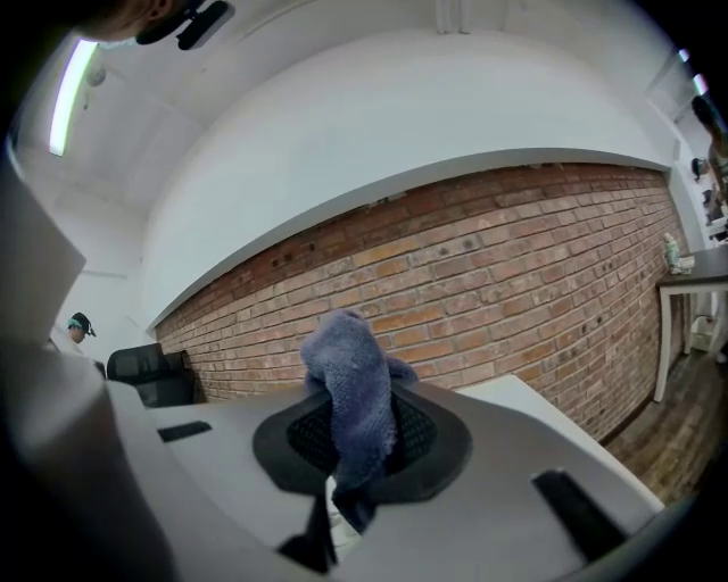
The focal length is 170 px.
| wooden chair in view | No. |
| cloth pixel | <348, 387> |
